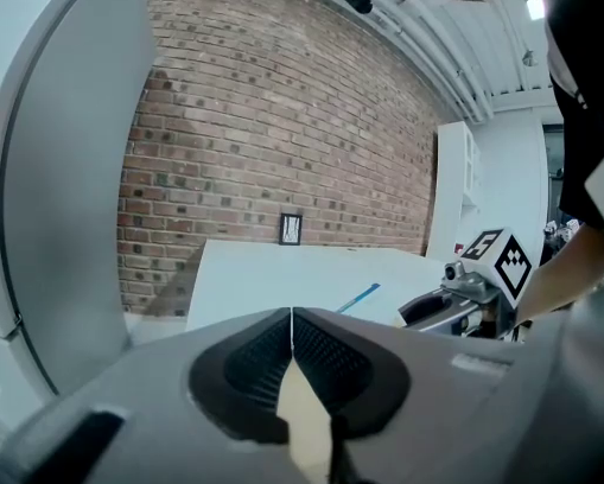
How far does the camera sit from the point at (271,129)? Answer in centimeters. 72.1 cm.
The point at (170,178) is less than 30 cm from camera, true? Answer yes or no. No.
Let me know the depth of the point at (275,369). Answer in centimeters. 8.7 cm.
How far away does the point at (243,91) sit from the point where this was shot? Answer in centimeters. 61.5 cm.
